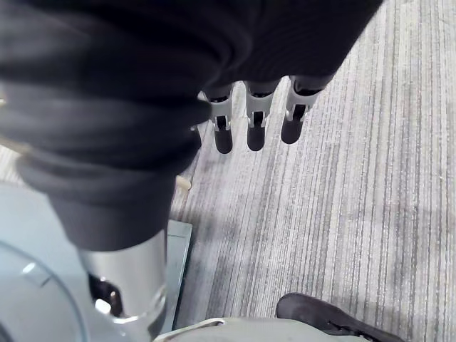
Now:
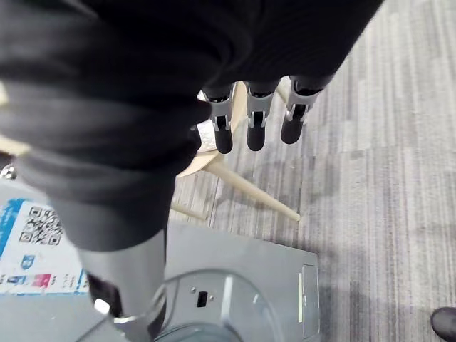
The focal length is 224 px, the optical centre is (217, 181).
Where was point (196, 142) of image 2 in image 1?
on the gripper
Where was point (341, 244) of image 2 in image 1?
[219, 216]
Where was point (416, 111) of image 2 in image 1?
hidden
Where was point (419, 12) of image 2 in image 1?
out of view
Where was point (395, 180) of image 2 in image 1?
[281, 150]
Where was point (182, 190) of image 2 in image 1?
hidden
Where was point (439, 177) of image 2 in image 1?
[321, 148]
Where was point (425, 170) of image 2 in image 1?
[309, 141]
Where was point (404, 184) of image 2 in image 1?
[288, 155]
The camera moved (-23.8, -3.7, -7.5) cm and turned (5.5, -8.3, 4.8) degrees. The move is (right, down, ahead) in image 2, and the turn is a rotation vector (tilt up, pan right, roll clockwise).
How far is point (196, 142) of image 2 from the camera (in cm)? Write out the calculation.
In image 1: it moves with the camera, so can't triangulate
Depth by eye ≈ 6.8 cm
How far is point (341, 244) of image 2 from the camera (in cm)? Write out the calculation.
In image 1: (219, 216)
Lens distortion: small
Without the rotation = (219, 216) rotated by (-5.5, 8.3, -4.8) degrees = (256, 237)
Disparity in x = 256 - 341 = -85 px
Pixels from centre = 256 - 217 = 39 px
Depth = (focal length · move right - pixels from centre · move ahead) / disparity = (224 · (-23.8) - 39 · (-7.5)) / (-85) = (-5331.2 - (-292.5)) / (-85) = -5038.7 / (-85) = 59.3 cm
